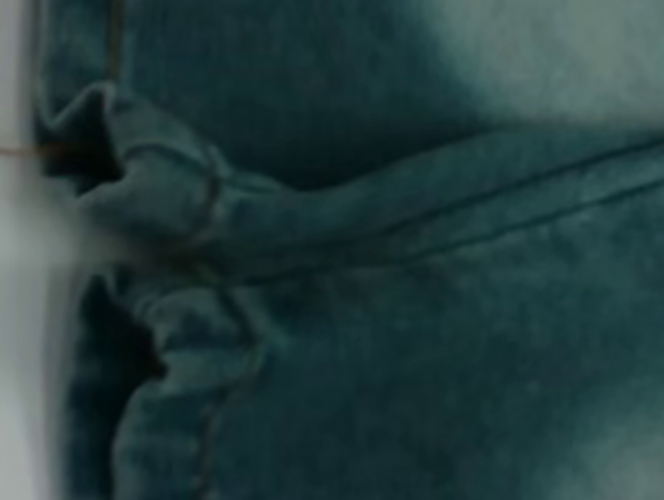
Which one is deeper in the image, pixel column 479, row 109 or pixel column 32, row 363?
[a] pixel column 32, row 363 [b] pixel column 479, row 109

b

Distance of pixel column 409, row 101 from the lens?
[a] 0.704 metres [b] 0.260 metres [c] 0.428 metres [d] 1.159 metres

b

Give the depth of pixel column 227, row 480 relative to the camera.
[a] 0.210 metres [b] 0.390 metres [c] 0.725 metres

a

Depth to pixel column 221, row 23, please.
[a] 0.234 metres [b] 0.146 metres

a

